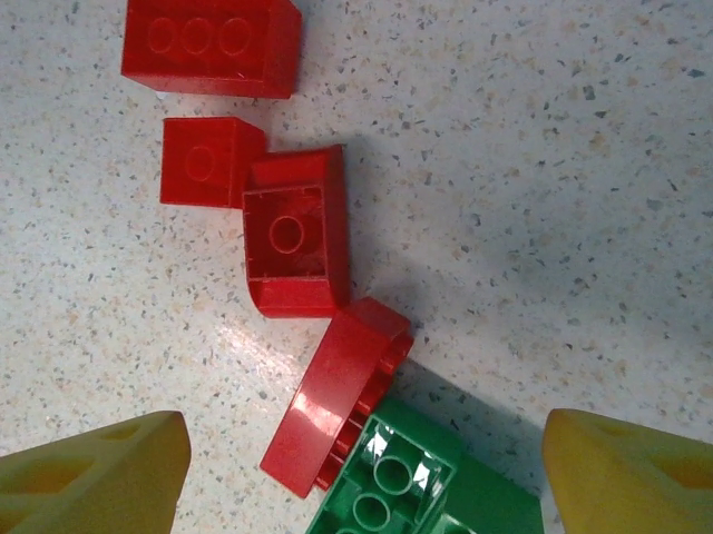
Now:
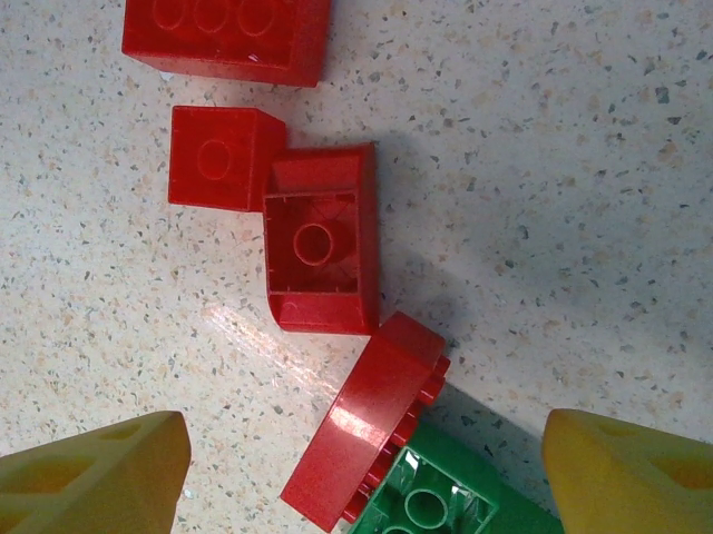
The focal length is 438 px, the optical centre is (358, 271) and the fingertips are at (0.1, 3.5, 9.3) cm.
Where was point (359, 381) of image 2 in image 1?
[325, 355]
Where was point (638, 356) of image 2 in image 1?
[584, 328]
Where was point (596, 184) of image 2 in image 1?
[537, 173]
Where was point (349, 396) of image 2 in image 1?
[317, 370]
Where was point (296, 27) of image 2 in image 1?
[268, 46]
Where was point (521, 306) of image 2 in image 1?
[477, 287]
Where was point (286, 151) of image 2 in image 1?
[265, 155]
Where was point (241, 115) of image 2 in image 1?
[222, 123]
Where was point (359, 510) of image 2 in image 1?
[332, 478]
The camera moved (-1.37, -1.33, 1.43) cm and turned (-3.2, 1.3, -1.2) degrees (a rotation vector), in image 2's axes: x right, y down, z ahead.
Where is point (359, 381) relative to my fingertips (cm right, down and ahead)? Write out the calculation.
Match in image 1: (325, 355)
Lens distortion: small
Without the rotation = (325, 355) rotated by (3.2, -1.3, 1.2) degrees = (314, 329)
Parallax in y = 329 − 381 = -52 px
Pixels from centre = 329 − 271 = 58 px
Depth = (focal length × move down − pixels from centre × move ahead) / parallax = (438 × (-1.33) − 58 × 1.43) / (-52) = (-582.54 − 82.94) / (-52) = -665.48 / (-52) = 12.8 cm
Right of the camera = (x − centre x) × depth / focal length = (359 − 358) × 12.8 / 438 = 0.0 cm
Down from the camera = (y − centre y) × depth / focal length = (381 − 271) × 12.8 / 438 = 3.2 cm
From the fingertips = (right, down, depth) − fingertips = (0.0, 3.2, 12.8) − (0.1, 3.5, 9.3) = (-0.1, -0.3, 3.5) cm
Is that point where the fingertips would close? no
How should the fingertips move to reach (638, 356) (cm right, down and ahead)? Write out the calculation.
Match in image 1: (584, 328)
Lens distortion: small
Without the rotation = (584, 328) rotated by (3.2, -1.3, 1.2) degrees = (569, 307)
Parallax in x = 569 − 638 = -69 px
Pixels from centre = 569 − 358 = 211 px
Depth = (focal length × move right − pixels from centre × move ahead) / parallax = (438 × (-1.37) − 211 × 1.43) / (-69) = (-600.06 − 301.73) / (-69) = -901.79 / (-69) = 13.1 cm
Right of the camera = (x − centre x) × depth / focal length = (638 − 358) × 13.1 / 438 = 8.4 cm
Down from the camera = (y − centre y) × depth / focal length = (356 − 271) × 13.1 / 438 = 2.5 cm
From the fingertips = (right, down, depth) − fingertips = (8.4, 2.5, 13.1) − (0.1, 3.5, 9.3) = (8.3, -1.0, 3.8) cm
Is that point where the fingertips would close? no
